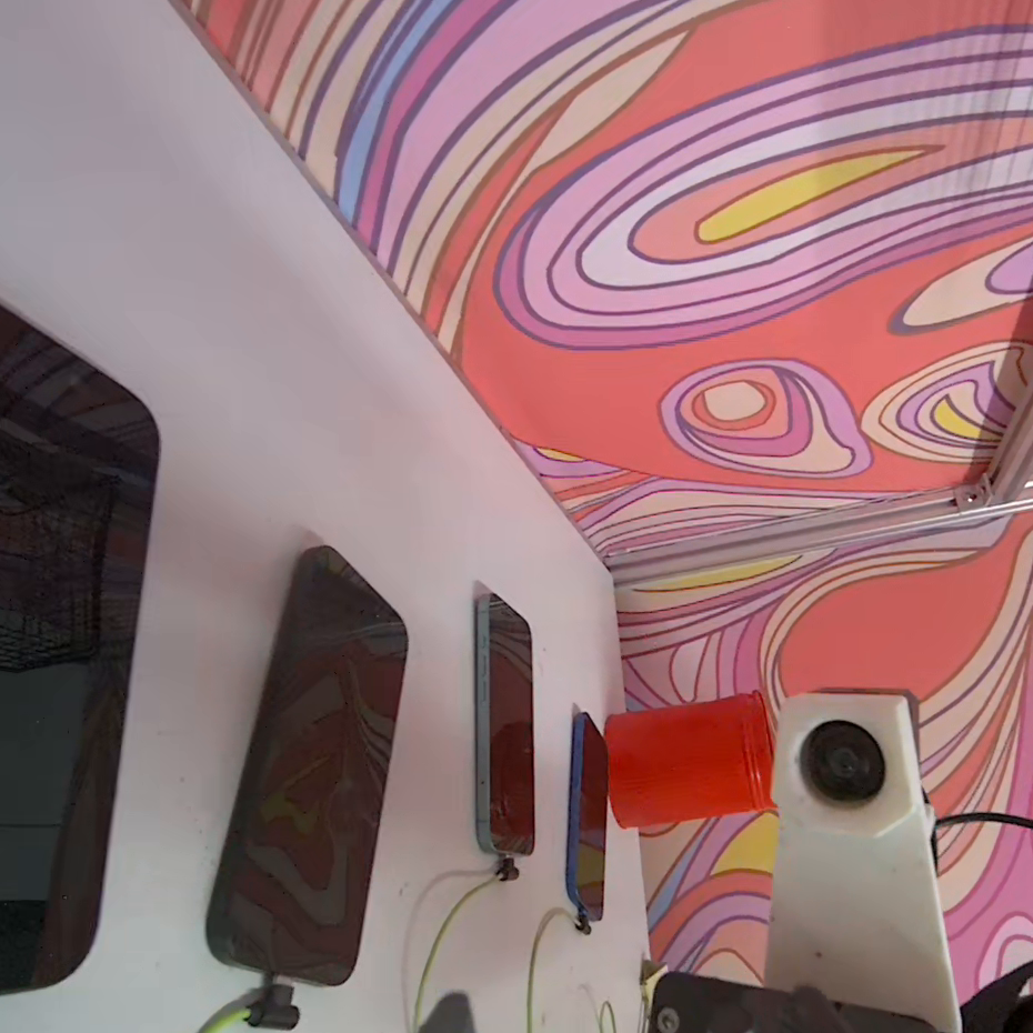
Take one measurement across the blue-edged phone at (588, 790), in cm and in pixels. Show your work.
Physical size ~ 15.0 cm
Edges: (583, 916), (592, 719)
Apparent size = sqrt((592 - 583)**2 + (916 - 719)**2) = 197 px
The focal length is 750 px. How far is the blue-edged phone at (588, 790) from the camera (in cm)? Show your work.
Distance = focal length * physical size / apparent size = 750 * 15.0 / 197 = 57.1 cm
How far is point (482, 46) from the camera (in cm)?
35.1
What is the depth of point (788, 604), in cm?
87.2
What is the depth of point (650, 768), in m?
0.691
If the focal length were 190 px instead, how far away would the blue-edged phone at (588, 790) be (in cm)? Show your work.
Distance = focal length * physical size / apparent size = 190 * 15.0 / 197 = 14.5 cm
